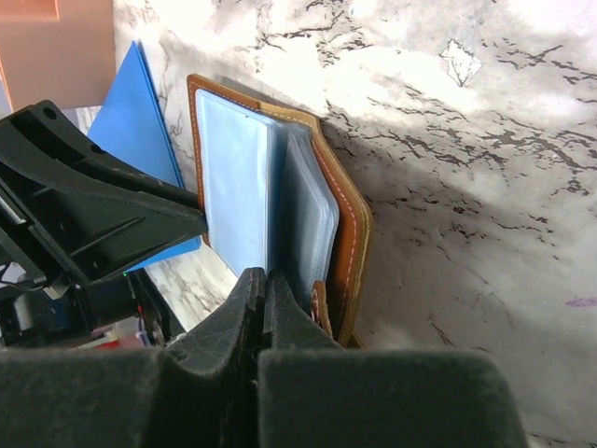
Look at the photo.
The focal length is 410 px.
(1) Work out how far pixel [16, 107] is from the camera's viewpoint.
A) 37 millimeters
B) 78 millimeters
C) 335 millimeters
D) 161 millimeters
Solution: C)
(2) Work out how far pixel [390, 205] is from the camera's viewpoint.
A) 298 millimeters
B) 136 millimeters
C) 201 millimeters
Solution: B)
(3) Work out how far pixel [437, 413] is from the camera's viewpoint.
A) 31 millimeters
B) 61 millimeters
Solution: A)
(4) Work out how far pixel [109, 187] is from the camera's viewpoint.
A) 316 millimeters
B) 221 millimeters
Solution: B)
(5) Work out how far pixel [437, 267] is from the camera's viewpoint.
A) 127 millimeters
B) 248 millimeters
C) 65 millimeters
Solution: A)
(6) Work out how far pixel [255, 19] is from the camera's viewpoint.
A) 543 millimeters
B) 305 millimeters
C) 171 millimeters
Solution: C)
